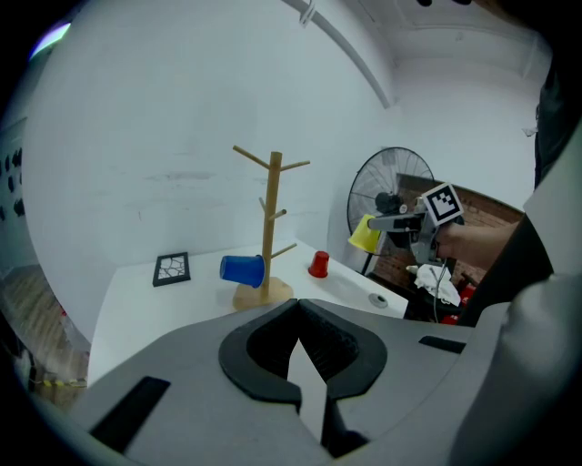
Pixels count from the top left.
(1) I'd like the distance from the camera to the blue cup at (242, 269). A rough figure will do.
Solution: 250 millimeters
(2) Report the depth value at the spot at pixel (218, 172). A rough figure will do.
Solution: 425 millimeters
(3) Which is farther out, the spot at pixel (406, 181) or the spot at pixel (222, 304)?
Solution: the spot at pixel (406, 181)
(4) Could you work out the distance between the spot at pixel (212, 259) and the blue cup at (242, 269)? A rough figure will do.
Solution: 289 millimeters
